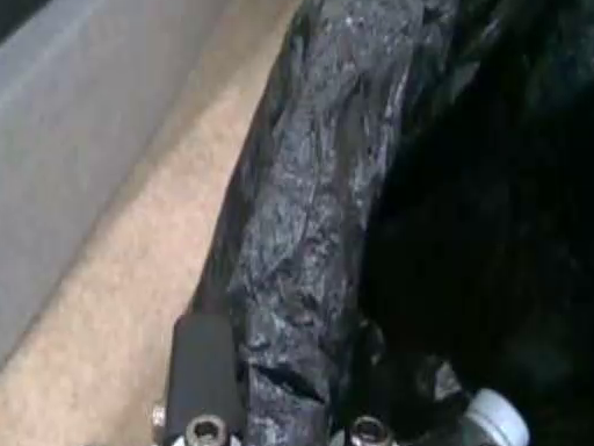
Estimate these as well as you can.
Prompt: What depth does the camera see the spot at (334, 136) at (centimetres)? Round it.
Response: Roughly 11 cm.

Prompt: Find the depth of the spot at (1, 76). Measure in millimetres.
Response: Roughly 442 mm.

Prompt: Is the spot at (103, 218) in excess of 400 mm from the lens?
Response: Yes.

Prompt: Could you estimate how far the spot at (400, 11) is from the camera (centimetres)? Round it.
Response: Roughly 13 cm.

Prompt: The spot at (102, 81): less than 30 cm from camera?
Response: No.

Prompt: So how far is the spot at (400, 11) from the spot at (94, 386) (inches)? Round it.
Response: Roughly 17 in.

